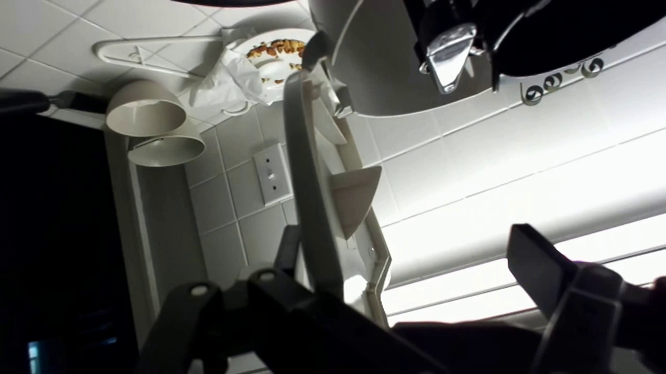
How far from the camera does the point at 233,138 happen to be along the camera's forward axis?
0.822 m

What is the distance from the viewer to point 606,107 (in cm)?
56.2

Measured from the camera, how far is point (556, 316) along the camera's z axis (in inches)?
3.54

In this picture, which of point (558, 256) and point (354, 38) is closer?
point (558, 256)

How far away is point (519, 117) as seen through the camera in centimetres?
60.5

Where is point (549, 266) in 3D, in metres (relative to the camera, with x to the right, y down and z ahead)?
(0.073, 0.026, 0.130)

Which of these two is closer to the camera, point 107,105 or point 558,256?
point 558,256

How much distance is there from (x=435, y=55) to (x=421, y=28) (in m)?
0.018

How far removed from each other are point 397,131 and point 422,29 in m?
0.482

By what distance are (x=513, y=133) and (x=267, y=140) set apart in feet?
1.508

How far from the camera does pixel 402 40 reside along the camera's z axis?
0.296 m

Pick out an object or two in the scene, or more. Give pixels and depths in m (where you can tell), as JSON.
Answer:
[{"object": "lid", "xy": [311, 182]}, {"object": "dark basket", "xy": [567, 41], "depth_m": 0.250}]

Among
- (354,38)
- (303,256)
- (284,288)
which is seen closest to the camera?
(284,288)

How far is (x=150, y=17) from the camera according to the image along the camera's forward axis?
517mm

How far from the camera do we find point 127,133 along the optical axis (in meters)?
0.666

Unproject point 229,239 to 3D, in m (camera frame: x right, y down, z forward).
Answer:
(-0.224, 0.106, 0.804)

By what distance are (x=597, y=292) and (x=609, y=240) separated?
55.0 centimetres

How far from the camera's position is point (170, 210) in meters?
0.871
